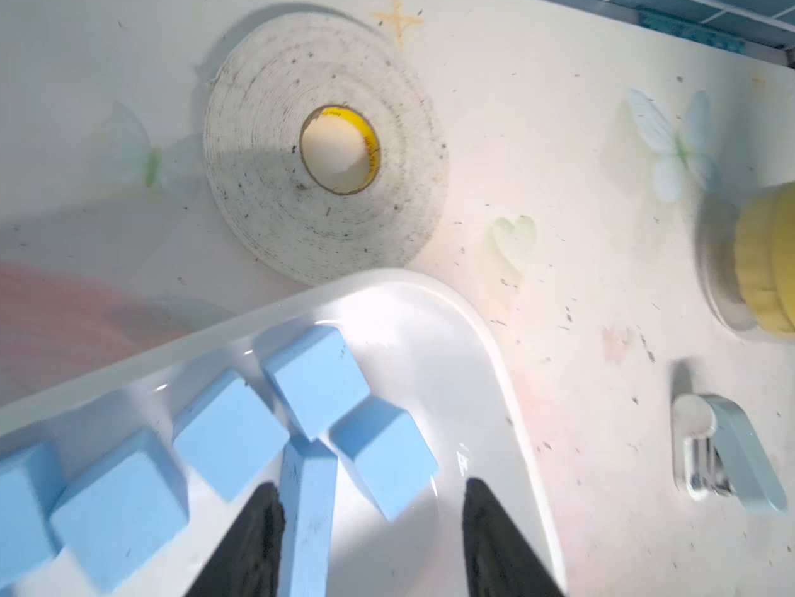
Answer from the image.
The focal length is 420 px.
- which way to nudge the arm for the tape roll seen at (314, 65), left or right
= left
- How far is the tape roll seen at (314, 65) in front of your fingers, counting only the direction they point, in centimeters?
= 15.9
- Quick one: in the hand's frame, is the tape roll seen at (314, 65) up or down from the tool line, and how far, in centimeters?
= 6.8 up
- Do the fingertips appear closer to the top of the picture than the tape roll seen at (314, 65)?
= no
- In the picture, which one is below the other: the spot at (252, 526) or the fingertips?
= the spot at (252, 526)
